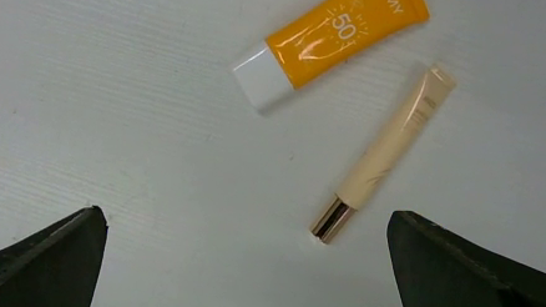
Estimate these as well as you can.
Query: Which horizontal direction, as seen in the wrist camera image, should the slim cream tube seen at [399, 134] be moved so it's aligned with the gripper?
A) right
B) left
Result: B) left
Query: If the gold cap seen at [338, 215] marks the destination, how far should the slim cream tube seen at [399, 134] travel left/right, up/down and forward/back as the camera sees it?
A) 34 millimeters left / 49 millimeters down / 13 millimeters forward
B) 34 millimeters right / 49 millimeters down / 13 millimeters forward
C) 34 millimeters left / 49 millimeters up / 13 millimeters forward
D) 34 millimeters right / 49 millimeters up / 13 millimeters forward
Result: A) 34 millimeters left / 49 millimeters down / 13 millimeters forward
